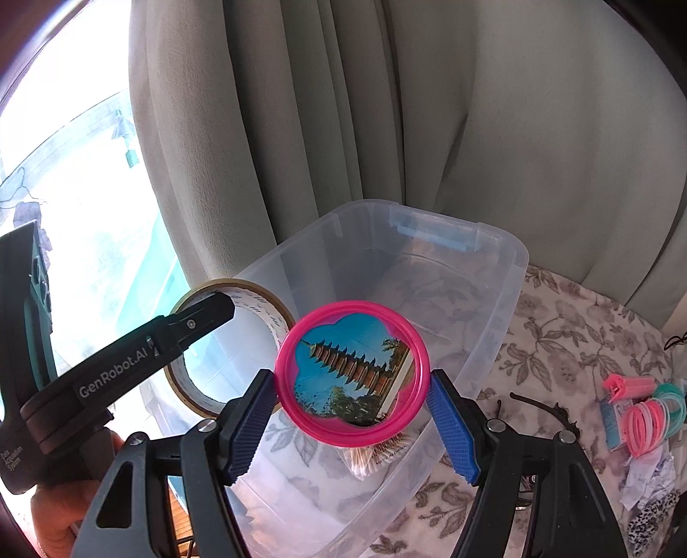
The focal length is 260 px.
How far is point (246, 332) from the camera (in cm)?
24.0
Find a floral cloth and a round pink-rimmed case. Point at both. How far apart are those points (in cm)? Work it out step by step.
Floral cloth: at (569, 336), depth ≈ 28.3 cm
Round pink-rimmed case: at (337, 432), depth ≈ 10.2 cm
Difference across the image ≈ 32.7 cm
Depth difference = 28.3 − 10.2 = 18.1 cm
Straight-line distance = √(difference across the image² + depth difference²) = √(32.7² + 18.1²) = 37.4 cm
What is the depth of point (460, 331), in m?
0.335
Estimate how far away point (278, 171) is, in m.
0.223
